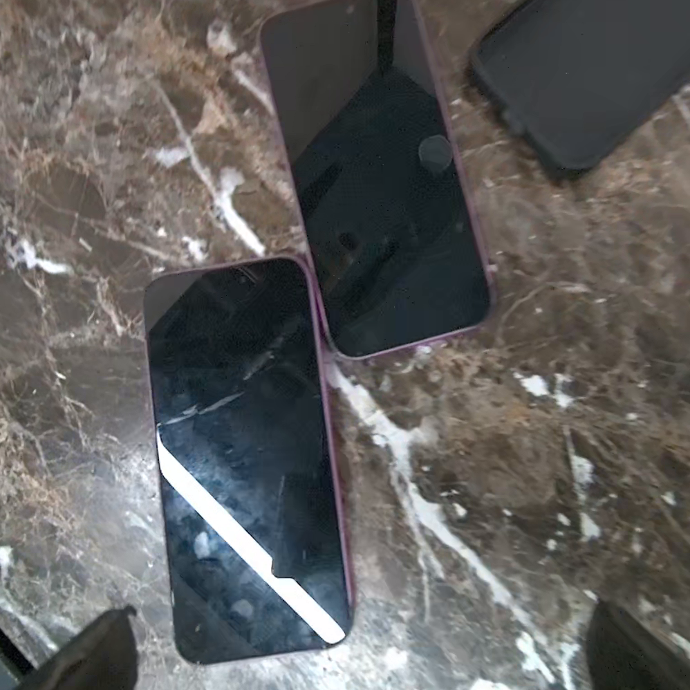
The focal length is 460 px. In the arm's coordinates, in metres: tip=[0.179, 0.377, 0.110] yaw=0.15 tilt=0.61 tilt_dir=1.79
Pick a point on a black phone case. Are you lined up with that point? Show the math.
Black phone case: pixel (622, 26)
Going straight down, the gripper lands at: (369, 536)
Offset right in the image ≈ 0.113 m
Offset up in the image ≈ 0.206 m
Image right, in the arm's axes = (cos(yaw), sin(yaw)) = (cos(0.15), sin(0.15)) = (0.989, 0.149)
Image up, in the arm's axes = (-sin(yaw), cos(yaw)) = (-0.149, 0.989)
Move = offset right × image right + offset up × image up = 0.113 × (0.989, 0.149) + 0.206 × (-0.149, 0.989) = (0.081, 0.221) m
Target = tip + move = (0.179, 0.377) + (0.081, 0.221) = (0.260, 0.598) m
Distance to move = √(0.081² + 0.221²) = 0.235 m
Lined up (within 0.02 m)? 0.235 ≥ 0.02, so no
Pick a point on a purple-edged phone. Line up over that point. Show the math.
Purple-edged phone: pixel (364, 126)
Going straight down, the gripper lands at: (369, 536)
Offset right in the image ≈ -0.001 m
Offset up in the image ≈ 0.161 m
Image right, in the arm's axes = (cos(yaw), sin(yaw)) = (cos(0.15), sin(0.15)) = (0.989, 0.149)
Image up, in the arm's axes = (-sin(yaw), cos(yaw)) = (-0.149, 0.989)
Move = offset right × image right + offset up × image up = -0.001 × (0.989, 0.149) + 0.161 × (-0.149, 0.989) = (-0.025, 0.159) m
Target = tip + move = (0.179, 0.377) + (-0.025, 0.159) = (0.154, 0.536) m
Distance to move = √((-0.025)² + 0.159²) = 0.161 m
Lined up before the move (within 0.02 m)? 0.161 ≥ 0.02, so no
